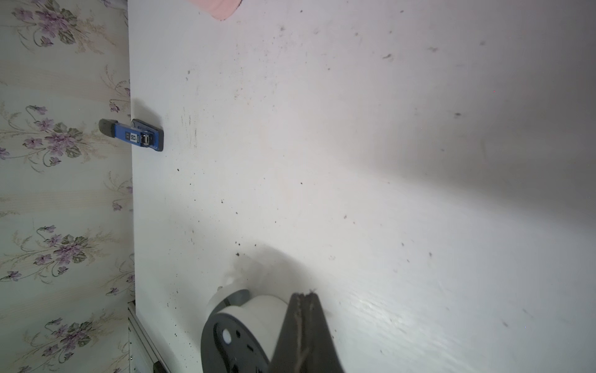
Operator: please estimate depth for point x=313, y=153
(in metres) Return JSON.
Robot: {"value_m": 0.183}
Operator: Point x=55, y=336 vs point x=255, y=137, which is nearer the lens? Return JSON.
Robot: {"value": "point x=255, y=137"}
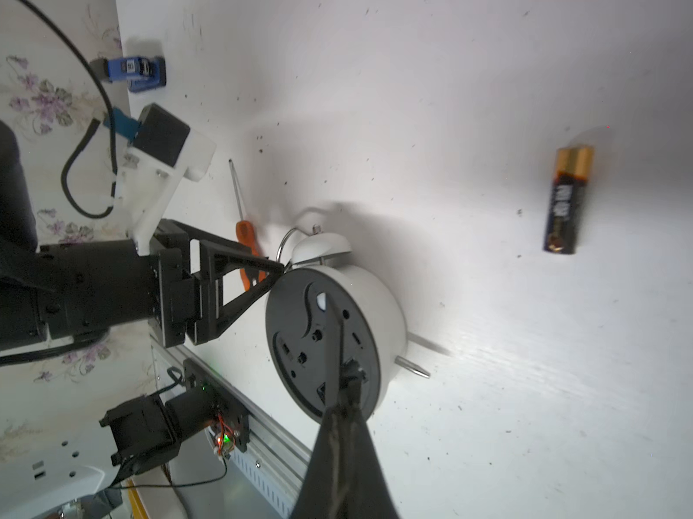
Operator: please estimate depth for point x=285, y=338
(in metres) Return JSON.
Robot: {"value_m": 0.244}
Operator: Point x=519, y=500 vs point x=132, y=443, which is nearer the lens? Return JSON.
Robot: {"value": "point x=519, y=500"}
